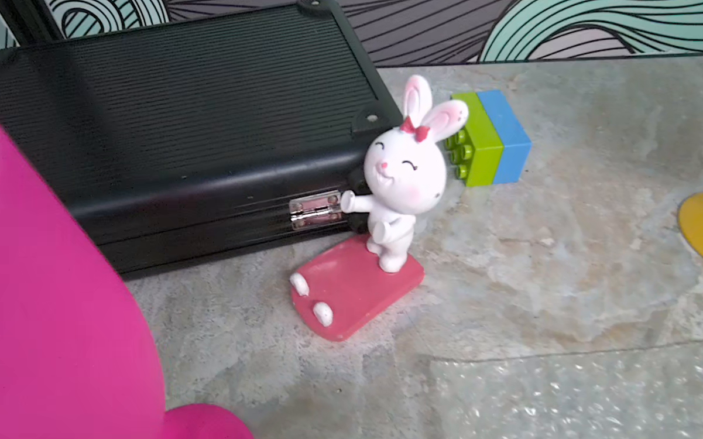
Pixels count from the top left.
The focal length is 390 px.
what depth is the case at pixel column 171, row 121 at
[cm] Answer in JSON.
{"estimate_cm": 24.9}

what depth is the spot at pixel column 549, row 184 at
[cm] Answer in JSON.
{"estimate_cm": 29.4}

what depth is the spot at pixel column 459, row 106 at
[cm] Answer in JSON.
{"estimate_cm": 17.8}

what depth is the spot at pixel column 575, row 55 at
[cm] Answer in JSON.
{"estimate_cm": 44.3}

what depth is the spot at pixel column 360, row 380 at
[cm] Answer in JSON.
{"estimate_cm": 19.9}

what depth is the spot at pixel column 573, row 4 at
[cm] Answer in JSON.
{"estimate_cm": 41.5}

